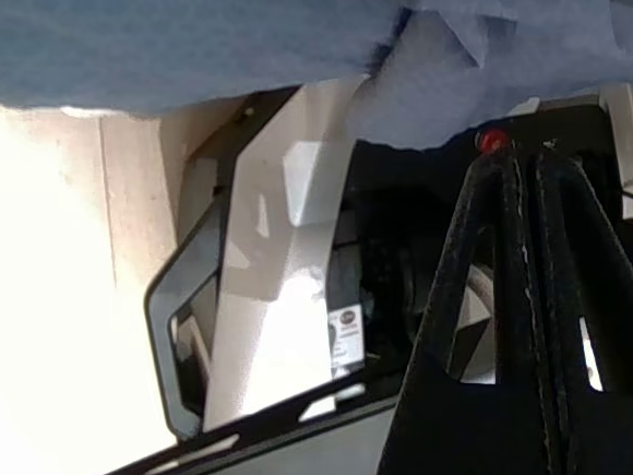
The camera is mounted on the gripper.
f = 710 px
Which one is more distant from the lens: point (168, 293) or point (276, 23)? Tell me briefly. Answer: Of point (168, 293) and point (276, 23), the more remote from the camera is point (168, 293).
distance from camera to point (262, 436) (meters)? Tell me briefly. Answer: In camera coordinates, point (262, 436) has a depth of 0.337 metres.
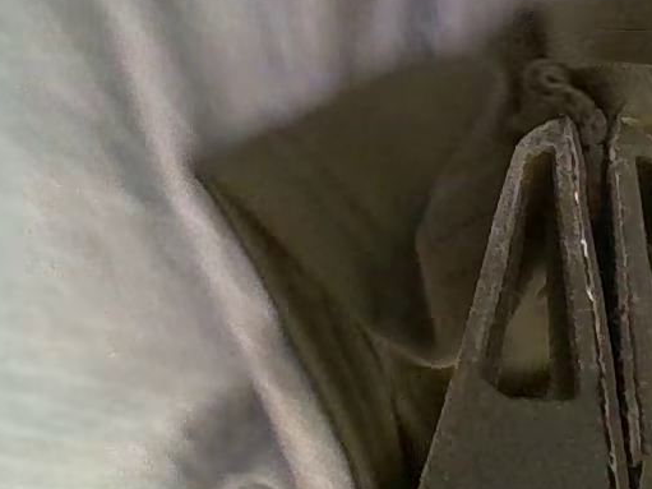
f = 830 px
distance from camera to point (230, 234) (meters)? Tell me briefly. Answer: In camera coordinates, point (230, 234) has a depth of 0.216 metres.
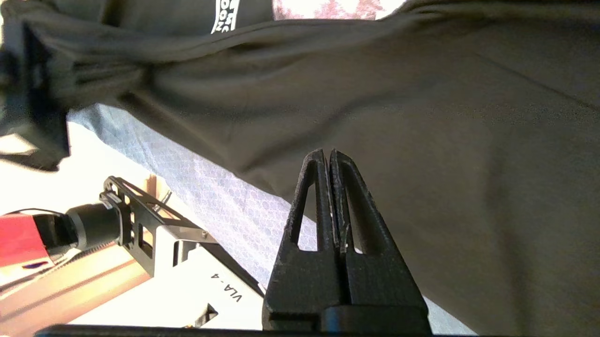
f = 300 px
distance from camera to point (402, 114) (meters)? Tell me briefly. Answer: In camera coordinates, point (402, 114) has a depth of 0.143 metres.
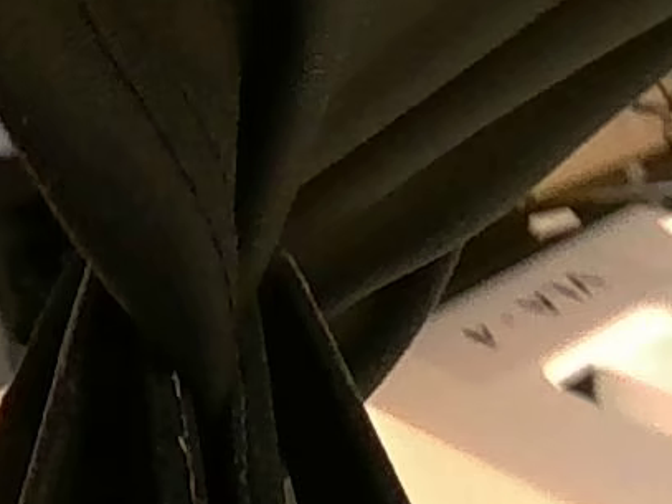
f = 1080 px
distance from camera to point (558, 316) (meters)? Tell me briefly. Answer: In camera coordinates, point (558, 316) has a depth of 0.404 metres.
